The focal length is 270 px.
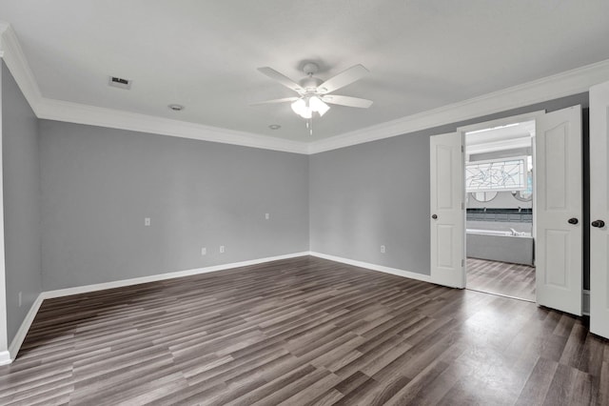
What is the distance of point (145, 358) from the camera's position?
215 centimetres

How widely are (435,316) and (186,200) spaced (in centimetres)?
403

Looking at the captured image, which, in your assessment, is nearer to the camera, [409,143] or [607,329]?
[607,329]

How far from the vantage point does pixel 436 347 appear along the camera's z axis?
229 centimetres

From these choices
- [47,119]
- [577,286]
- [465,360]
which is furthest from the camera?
[47,119]

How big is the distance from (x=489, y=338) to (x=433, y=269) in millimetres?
1703

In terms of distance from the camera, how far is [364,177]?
203 inches

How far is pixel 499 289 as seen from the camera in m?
3.79

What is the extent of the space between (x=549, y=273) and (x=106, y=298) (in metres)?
5.38

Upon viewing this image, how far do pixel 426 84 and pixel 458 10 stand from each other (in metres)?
1.25

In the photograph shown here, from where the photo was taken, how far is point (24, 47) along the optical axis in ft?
7.71

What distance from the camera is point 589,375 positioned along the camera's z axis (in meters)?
1.90

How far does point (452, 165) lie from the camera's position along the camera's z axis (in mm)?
3910

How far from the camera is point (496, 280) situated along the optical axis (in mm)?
4207

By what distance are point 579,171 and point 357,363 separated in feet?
9.89

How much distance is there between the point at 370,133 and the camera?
4992 mm

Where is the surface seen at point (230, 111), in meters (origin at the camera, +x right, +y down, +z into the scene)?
(-1.09, -1.36, 4.02)

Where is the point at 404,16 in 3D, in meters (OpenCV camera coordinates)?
(0.74, -1.38, 2.01)

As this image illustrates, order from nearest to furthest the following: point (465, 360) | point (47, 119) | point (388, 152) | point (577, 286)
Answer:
point (465, 360)
point (577, 286)
point (47, 119)
point (388, 152)

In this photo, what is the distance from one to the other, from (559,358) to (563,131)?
2.32 m

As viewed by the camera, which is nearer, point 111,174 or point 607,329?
point 607,329

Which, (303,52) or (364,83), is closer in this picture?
(303,52)

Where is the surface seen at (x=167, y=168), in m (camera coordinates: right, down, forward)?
(-2.25, -0.57, 4.48)
